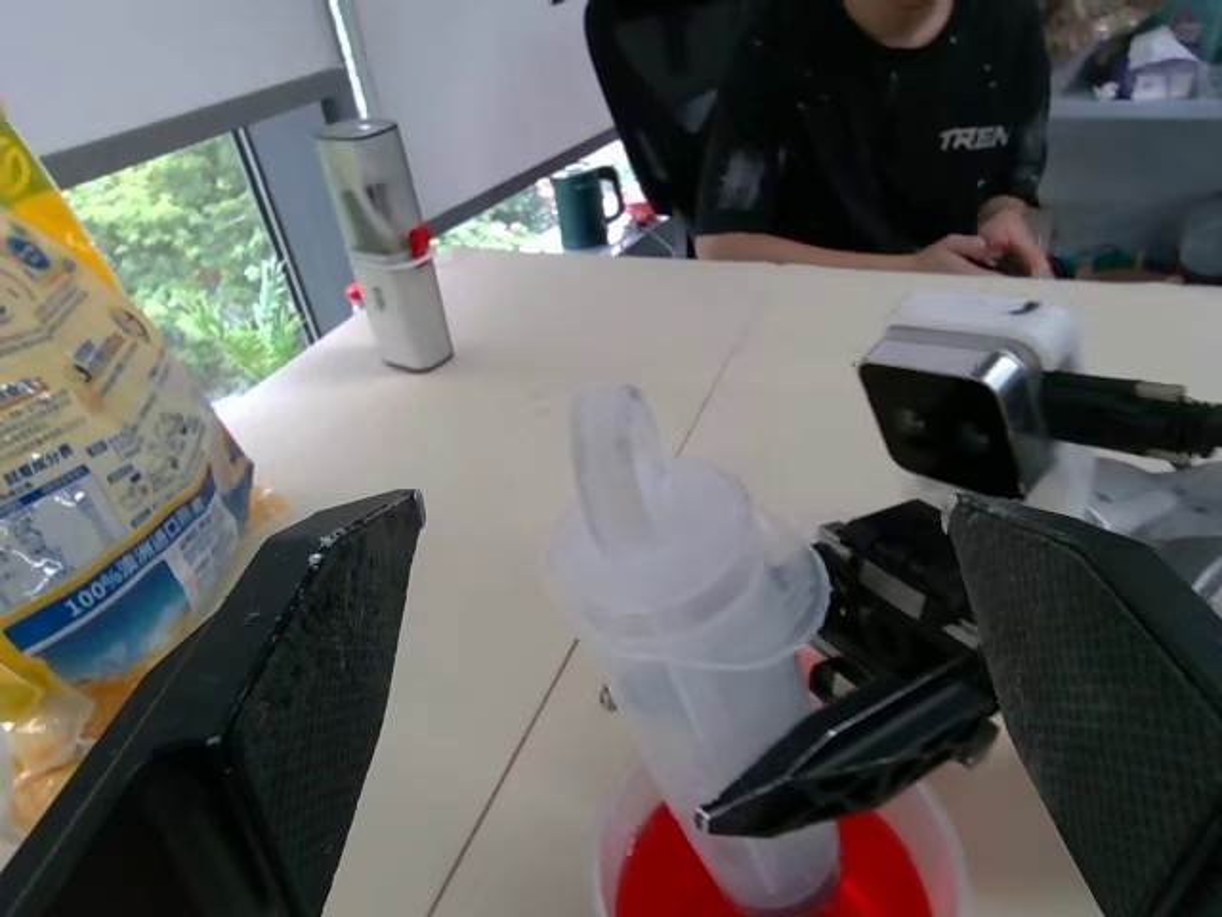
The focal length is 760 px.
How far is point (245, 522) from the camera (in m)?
0.44
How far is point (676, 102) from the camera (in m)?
1.11
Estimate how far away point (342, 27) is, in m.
0.92
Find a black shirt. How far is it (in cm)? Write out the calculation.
Pixel: (854, 144)
Edge pixels: (713, 127), (1045, 127)
Apparent size = 1045 - 713 = 332 px
True size ≈ 41.2 cm
Distance = focal length · true size / apparent size = 760 · 41.2 / 332 = 94.3 cm
